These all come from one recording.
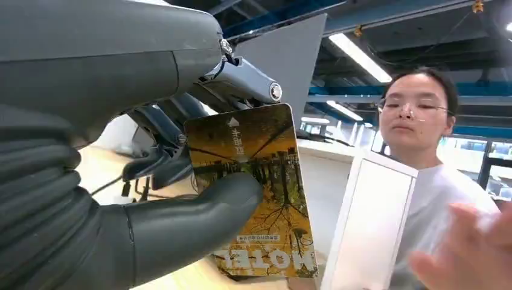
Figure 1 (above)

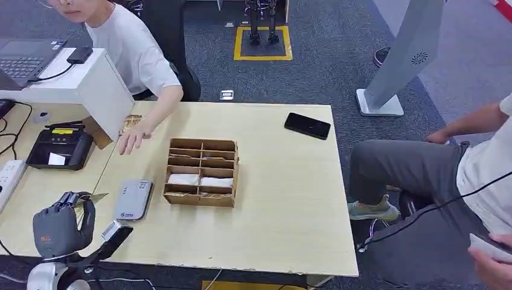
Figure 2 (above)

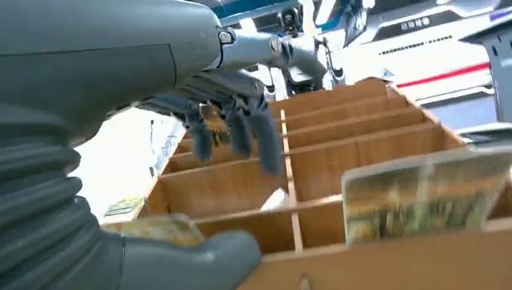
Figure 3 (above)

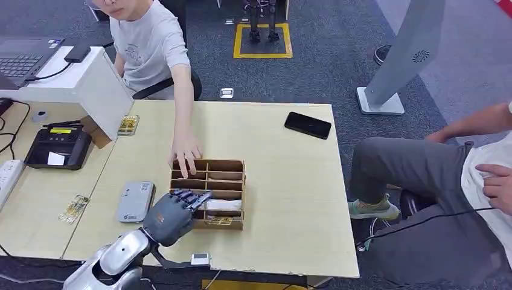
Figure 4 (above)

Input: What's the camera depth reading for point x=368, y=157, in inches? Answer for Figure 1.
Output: 15.6 in.
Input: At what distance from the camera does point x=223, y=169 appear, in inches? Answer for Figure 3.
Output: 6.4 in.
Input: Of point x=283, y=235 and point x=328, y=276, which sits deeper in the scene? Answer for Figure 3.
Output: Point x=283, y=235.
